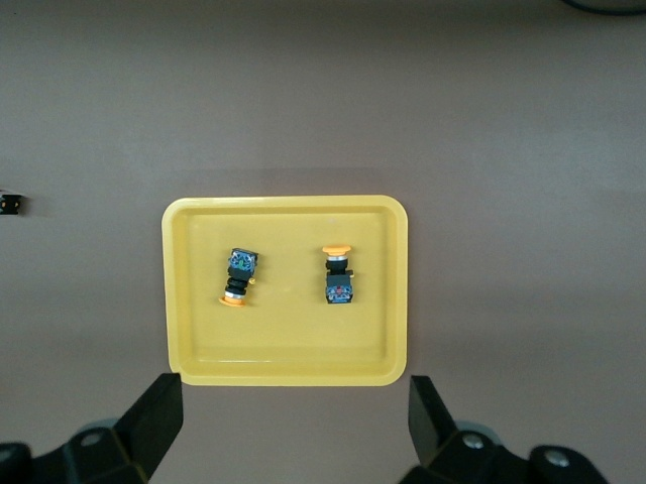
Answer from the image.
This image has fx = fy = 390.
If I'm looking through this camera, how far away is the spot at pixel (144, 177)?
In this image, the depth of the spot at pixel (144, 177) is roughly 21.8in.
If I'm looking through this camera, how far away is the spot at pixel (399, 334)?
In this image, the depth of the spot at pixel (399, 334) is roughly 21.1in.
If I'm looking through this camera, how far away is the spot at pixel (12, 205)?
In this image, the depth of the spot at pixel (12, 205) is roughly 21.6in.
